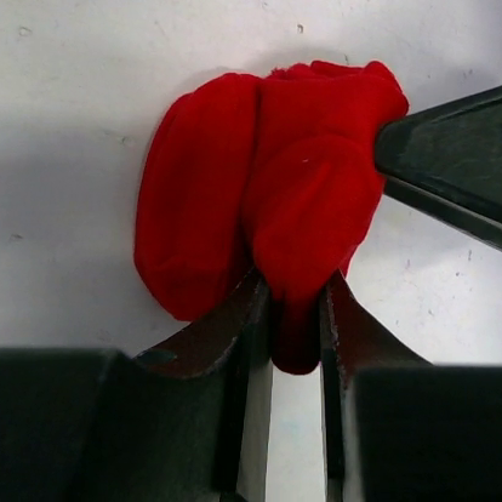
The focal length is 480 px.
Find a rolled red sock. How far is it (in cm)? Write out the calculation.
Pixel: (261, 199)
Edge pixels: (149, 147), (367, 230)
Size in the image = sqrt((367 - 149)^2 + (230 - 147)^2) = 233 px
Real size ≈ 6.4 cm
Distance from the camera = focal length * real size / size in the image = 480 * 6.4 / 233 = 13.2 cm
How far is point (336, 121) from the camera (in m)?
0.124
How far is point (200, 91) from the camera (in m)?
0.133
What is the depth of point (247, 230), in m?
0.129
